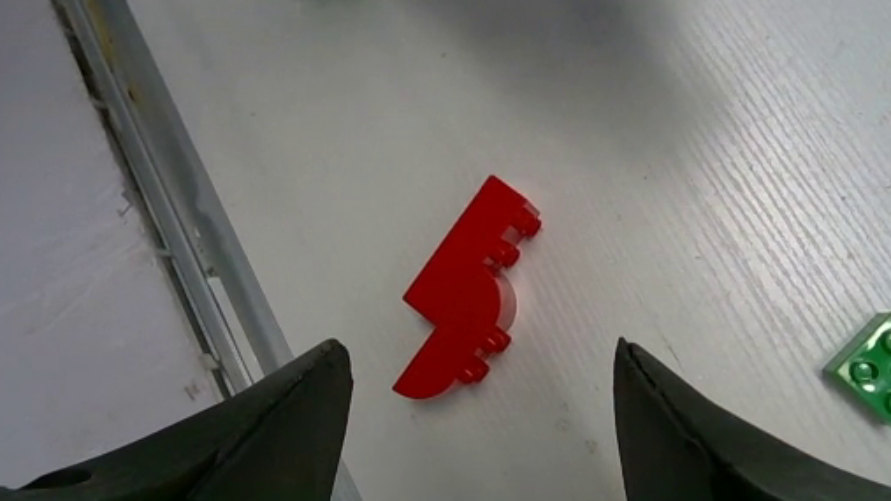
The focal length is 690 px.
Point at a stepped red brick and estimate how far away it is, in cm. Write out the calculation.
Pixel: (466, 313)
Opposite edges: (402, 394), (535, 208)
Apparent size = √((535 − 402)² + (394 − 208)²) = 229 px
Physical size ≈ 9.4 cm
Depth = focal length × physical size / apparent size = 690 × 9.4 / 229 = 28.3 cm
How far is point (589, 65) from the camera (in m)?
0.31
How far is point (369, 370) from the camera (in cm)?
32.0
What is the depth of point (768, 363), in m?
0.28
